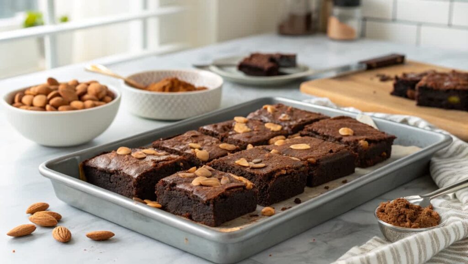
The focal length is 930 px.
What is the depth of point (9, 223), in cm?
82.7
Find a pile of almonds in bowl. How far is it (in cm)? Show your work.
Position in the image: (62, 96)
Edge pixels: (13, 100), (113, 93)
Span in pixels = sqrt((113 - 13)**2 + (100 - 93)**2) = 100 px
Actual span ~ 10.8 cm
Distance from the camera = focal length * actual span / span in pixels = 930 * 10.8 / 100 = 100.4 cm
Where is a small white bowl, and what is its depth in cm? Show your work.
Position in the image: (173, 99)
Edge pixels: (123, 98), (220, 91)
Span in pixels = sqrt((220 - 123)**2 + (98 - 91)**2) = 97 px
Actual span ~ 11.5 cm
Distance from the camera = focal length * actual span / span in pixels = 930 * 11.5 / 97 = 110.3 cm
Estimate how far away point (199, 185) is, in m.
0.81
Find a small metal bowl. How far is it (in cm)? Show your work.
Position in the image: (401, 231)
Edge pixels: (380, 229), (444, 224)
Span in pixels = sqrt((444 - 380)**2 + (229 - 224)**2) = 64 px
Actual span ~ 5.5 cm
Distance from the camera = focal length * actual span / span in pixels = 930 * 5.5 / 64 = 79.9 cm
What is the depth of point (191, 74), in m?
1.19
